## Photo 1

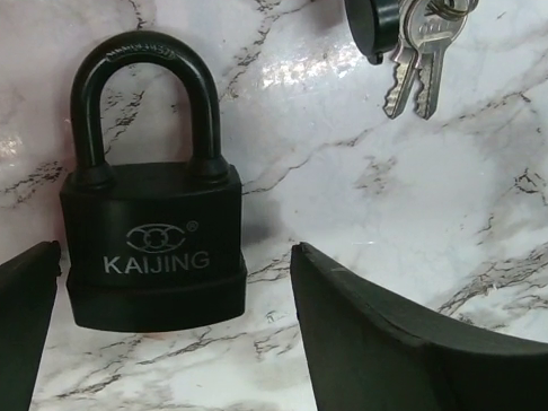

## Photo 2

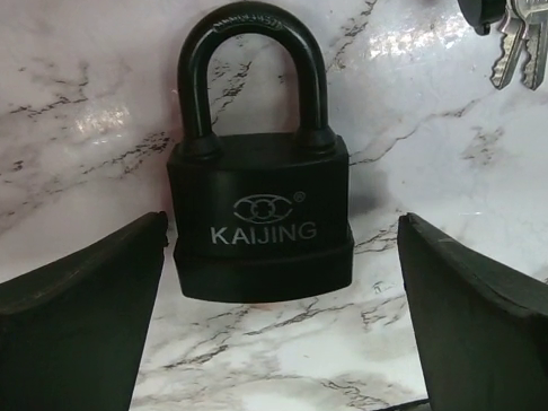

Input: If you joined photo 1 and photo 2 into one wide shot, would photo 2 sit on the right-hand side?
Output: no
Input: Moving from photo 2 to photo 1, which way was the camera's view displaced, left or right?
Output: right
